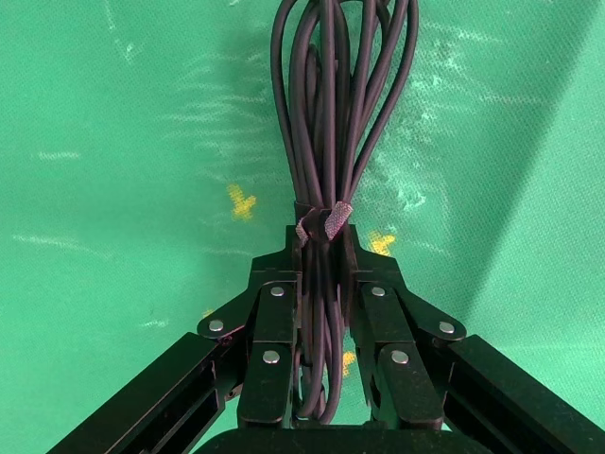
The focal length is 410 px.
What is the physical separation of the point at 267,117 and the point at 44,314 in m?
0.15

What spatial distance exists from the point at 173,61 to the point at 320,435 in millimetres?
152

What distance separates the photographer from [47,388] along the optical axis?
21.5 cm

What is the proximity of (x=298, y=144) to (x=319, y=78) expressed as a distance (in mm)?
24

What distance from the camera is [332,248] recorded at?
5.92 inches

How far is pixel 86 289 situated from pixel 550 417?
7.61 inches

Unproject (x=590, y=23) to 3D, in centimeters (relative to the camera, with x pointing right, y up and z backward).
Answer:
(10.5, 7.4, -15.1)

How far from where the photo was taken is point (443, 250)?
0.18 meters

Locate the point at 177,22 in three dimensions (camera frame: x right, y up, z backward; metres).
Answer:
(-0.049, 0.081, -0.162)

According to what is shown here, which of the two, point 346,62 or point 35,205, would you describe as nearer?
point 346,62

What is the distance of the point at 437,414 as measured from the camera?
0.08 m

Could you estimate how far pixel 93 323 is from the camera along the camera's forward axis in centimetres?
20.2

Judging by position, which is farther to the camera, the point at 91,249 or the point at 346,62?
the point at 91,249

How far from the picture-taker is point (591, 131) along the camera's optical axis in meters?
0.16

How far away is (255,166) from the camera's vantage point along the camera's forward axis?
6.89 inches

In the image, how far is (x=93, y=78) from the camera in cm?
17.0
